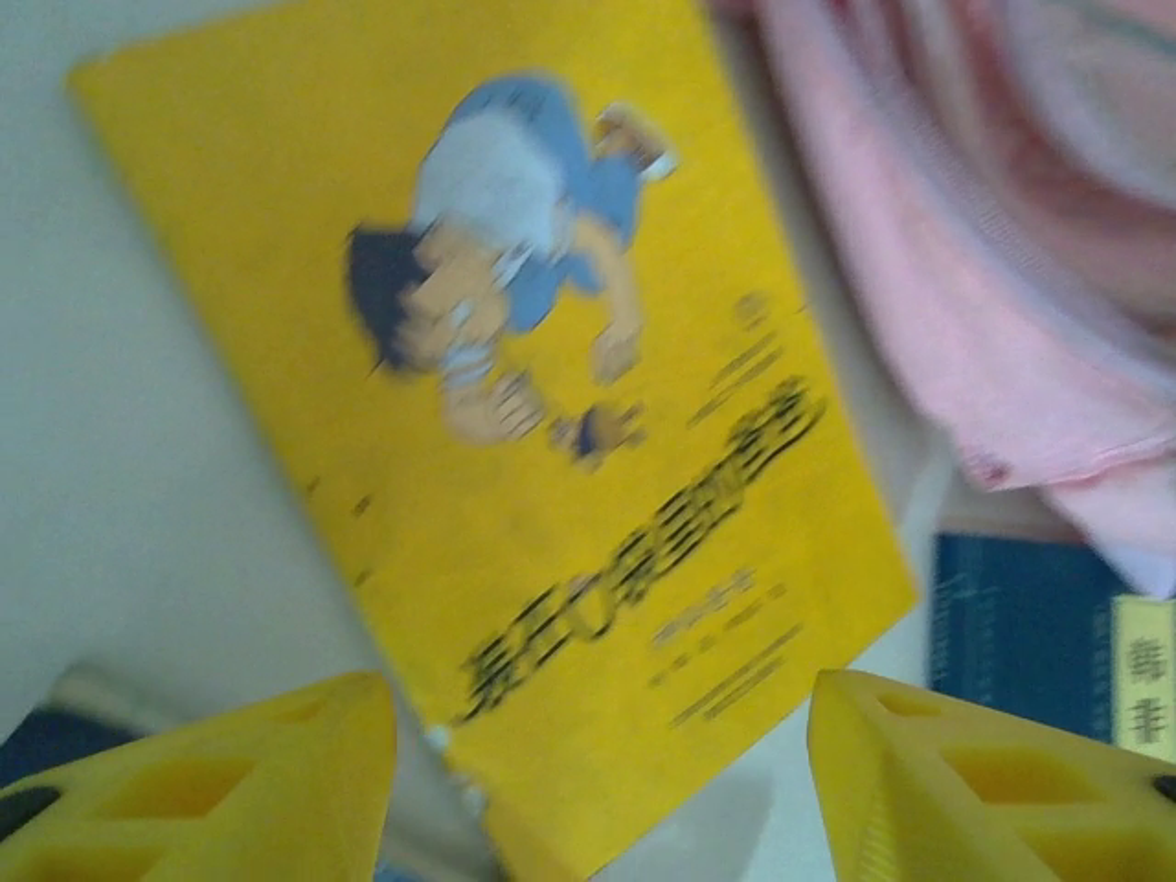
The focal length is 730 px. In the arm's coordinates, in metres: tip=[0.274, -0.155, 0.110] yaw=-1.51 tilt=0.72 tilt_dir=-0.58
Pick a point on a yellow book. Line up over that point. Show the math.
Yellow book: at (471, 239)
Going straight down, the gripper lands at: (438, 627)
Gap right in the picture: about 0.006 m
Gap up in the picture: about 0.091 m
Picture right, in the arm's axes = (cos(yaw), sin(yaw)) = (cos(-1.51), sin(-1.51)) = (0.061, -0.998)
Picture up, in the arm's axes = (-sin(yaw), cos(yaw)) = (0.998, 0.061)
Move = gap right * picture right + gap up * picture up = 0.006 * (0.061, -0.998) + 0.091 * (0.998, 0.061) = (0.091, 0.000) m
New position = tip + move = (0.274, -0.155) + (0.091, 0.000) = (0.365, -0.155) m
Distance to move = sqrt(0.091^2 + 0.000^2) = 0.091 m
Lined up before the move (within 0.02 m)? 0.091 >= 0.02, so no
